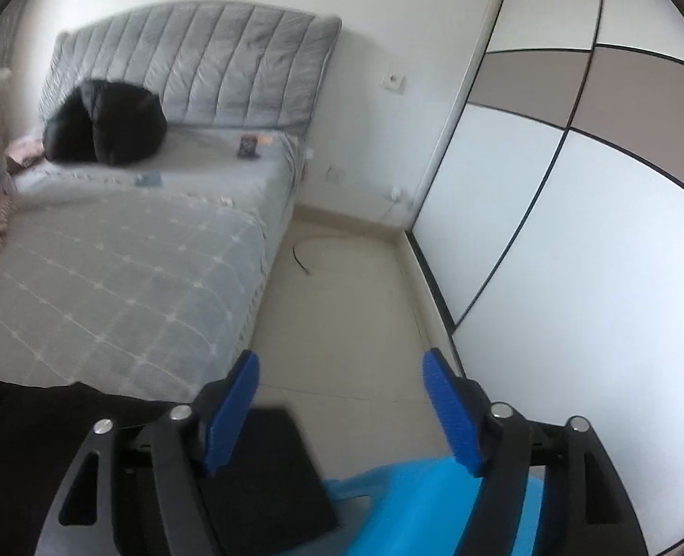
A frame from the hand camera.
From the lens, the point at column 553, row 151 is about 680 millimeters away.
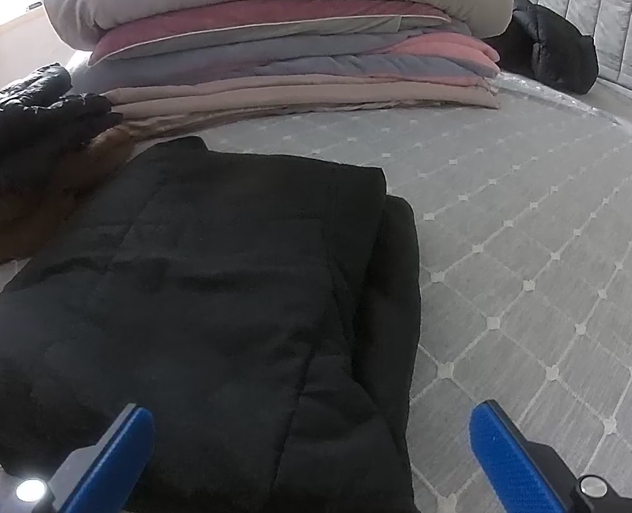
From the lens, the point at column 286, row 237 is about 294 millimeters away.
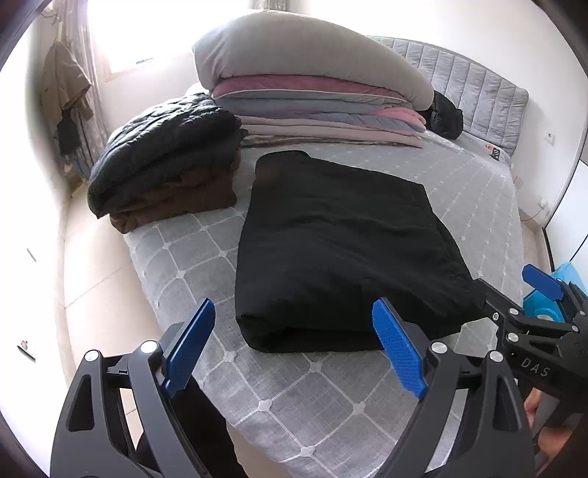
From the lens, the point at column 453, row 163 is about 804 millimeters away.
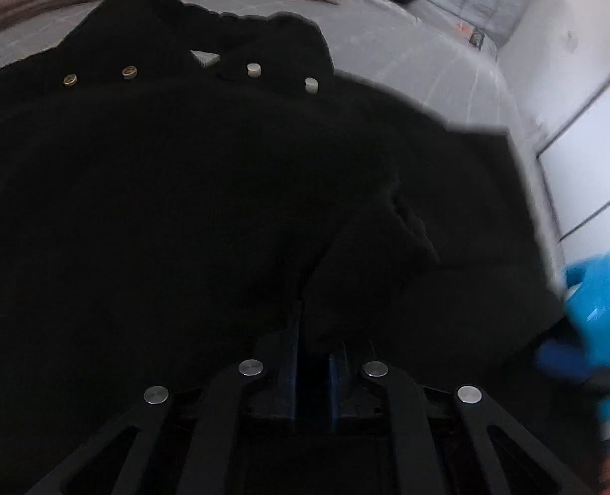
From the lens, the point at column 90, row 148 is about 132 millimeters away.
